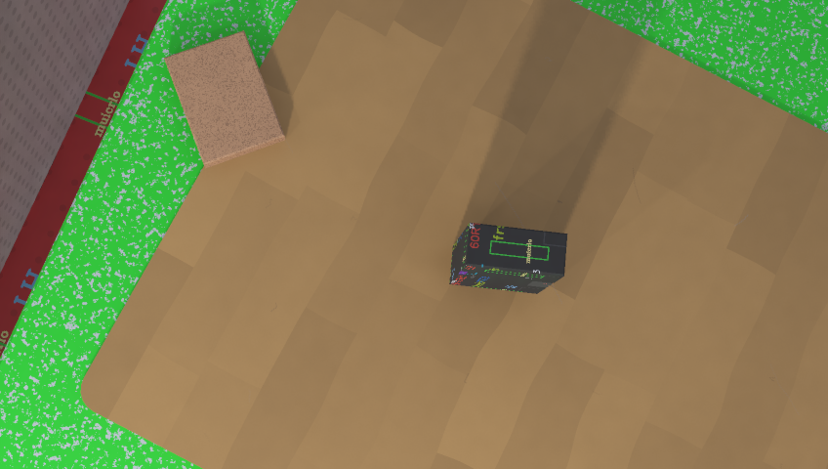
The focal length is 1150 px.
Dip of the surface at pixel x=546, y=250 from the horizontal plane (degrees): 0
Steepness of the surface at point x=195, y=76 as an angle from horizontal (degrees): 0
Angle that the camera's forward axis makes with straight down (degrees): 11
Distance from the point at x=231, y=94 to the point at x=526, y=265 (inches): 7.4
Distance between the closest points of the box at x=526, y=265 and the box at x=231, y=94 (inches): 4.2
